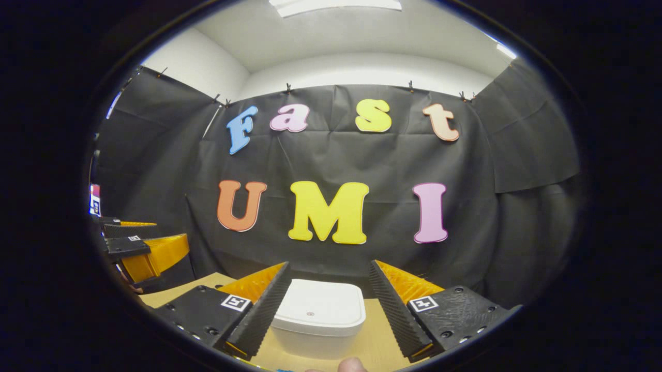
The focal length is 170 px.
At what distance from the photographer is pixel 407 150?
2.291 feet

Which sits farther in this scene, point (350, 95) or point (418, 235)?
point (350, 95)

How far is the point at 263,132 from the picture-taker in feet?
2.72

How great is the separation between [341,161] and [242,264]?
76.7cm

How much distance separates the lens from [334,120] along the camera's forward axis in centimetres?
79.7

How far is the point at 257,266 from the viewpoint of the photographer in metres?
0.73

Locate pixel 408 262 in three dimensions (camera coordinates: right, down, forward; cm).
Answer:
(34.5, 29.1, 63.0)

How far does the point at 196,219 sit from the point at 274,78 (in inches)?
51.46

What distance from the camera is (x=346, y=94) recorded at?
80.9 cm

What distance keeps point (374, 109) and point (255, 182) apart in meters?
0.76

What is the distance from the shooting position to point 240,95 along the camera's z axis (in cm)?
98.7

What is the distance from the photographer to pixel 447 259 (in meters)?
0.59

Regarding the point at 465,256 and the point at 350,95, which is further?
the point at 350,95

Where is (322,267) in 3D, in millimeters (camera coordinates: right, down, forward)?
(-24, 322, 688)

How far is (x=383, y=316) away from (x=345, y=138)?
92.4 centimetres

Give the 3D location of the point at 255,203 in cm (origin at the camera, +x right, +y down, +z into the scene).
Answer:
(-35.8, 0.7, 77.5)

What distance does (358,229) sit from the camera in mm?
682

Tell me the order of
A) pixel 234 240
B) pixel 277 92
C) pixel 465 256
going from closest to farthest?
pixel 465 256 → pixel 234 240 → pixel 277 92

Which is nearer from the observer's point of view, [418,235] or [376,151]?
[418,235]

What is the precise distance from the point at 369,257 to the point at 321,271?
215 mm

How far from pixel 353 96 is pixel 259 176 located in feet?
2.42

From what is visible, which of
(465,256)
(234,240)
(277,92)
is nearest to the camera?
(465,256)

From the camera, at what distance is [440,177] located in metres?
0.63
